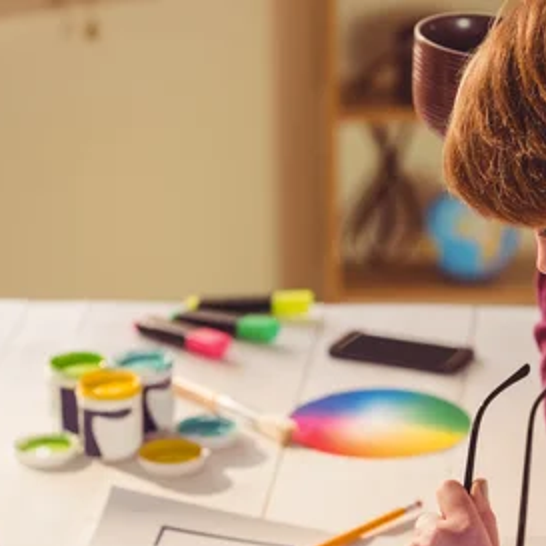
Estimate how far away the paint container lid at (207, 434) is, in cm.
160.4
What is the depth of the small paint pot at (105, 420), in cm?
156.2
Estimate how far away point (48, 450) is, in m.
1.57
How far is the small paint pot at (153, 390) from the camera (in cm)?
160.4
